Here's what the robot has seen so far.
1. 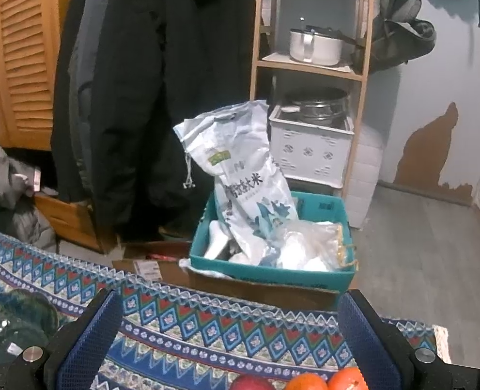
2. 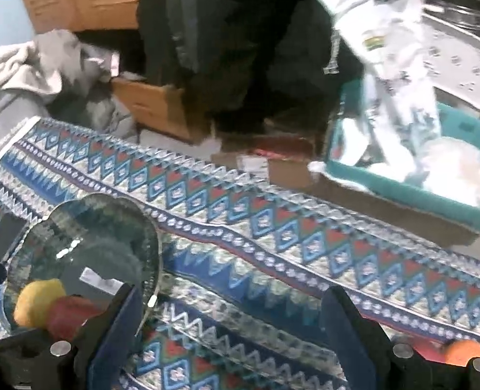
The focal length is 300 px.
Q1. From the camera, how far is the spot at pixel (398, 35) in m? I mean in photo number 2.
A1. 0.431 m

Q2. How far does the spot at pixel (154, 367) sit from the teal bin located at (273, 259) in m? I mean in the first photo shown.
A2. 0.341 m

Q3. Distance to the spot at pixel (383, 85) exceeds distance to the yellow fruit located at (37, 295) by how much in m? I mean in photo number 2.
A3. 0.145 m

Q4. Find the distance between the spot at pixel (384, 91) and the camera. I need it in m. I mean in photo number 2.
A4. 0.439 m

